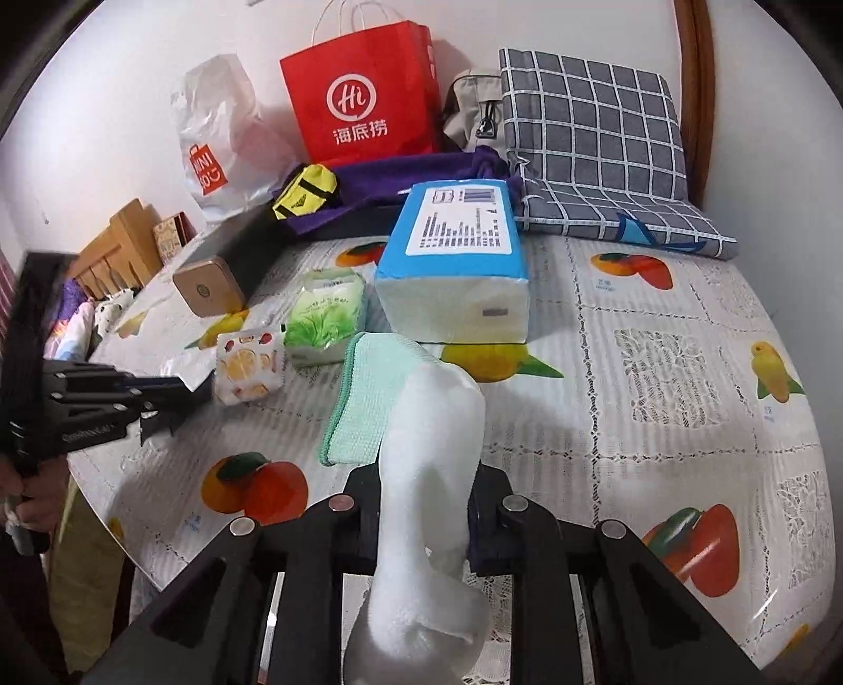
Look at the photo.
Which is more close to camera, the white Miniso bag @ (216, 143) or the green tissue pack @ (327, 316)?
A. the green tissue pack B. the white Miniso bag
A.
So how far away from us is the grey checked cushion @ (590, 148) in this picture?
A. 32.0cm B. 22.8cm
A.
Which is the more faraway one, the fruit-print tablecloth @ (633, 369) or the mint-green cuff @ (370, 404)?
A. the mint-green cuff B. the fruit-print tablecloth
B.
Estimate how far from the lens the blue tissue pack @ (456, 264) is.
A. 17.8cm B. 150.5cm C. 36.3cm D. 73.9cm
A.
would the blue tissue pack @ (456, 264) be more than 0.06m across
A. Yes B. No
A.
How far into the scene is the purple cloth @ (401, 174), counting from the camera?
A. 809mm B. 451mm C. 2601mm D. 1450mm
B.
